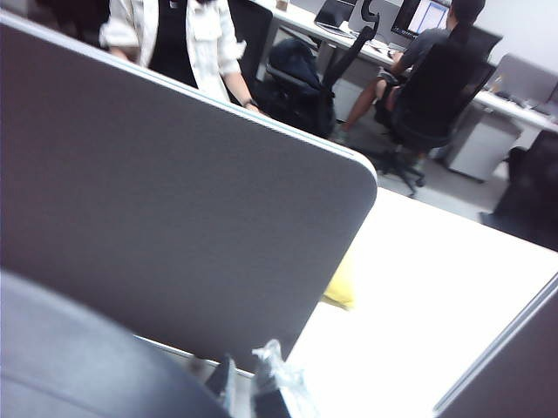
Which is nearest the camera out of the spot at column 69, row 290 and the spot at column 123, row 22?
spot at column 69, row 290
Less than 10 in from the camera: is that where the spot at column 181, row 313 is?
no
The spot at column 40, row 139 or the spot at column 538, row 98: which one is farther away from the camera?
spot at column 538, row 98
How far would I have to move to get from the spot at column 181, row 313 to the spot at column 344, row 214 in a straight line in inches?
8.8
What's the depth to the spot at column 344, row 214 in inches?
13.7
